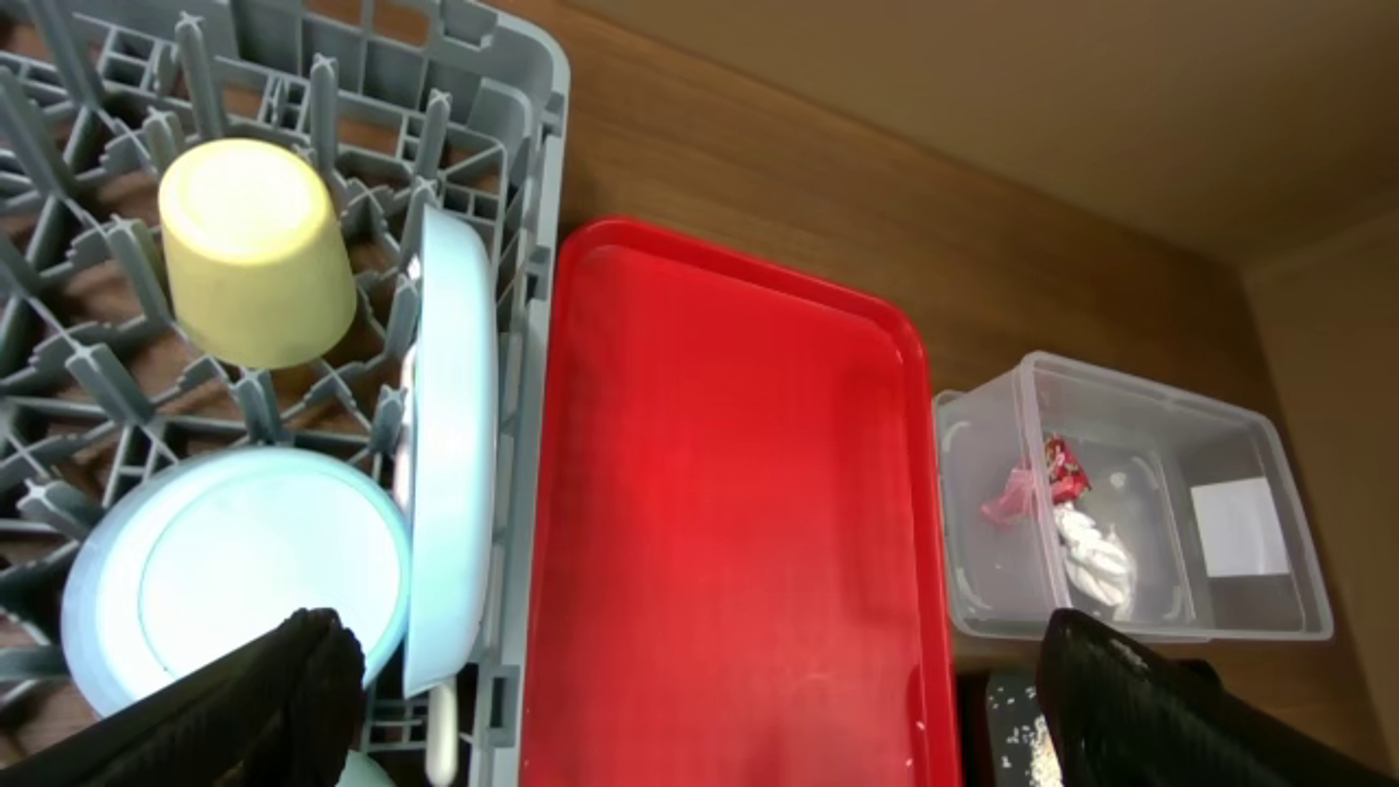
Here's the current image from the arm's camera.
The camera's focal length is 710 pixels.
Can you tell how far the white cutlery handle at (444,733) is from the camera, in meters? Around 0.310 meters.
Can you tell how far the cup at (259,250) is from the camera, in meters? Around 0.265 meters.
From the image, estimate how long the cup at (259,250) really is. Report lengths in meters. Estimated 0.100 meters.
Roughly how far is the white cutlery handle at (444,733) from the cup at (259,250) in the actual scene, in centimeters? Just about 21.5 centimeters.
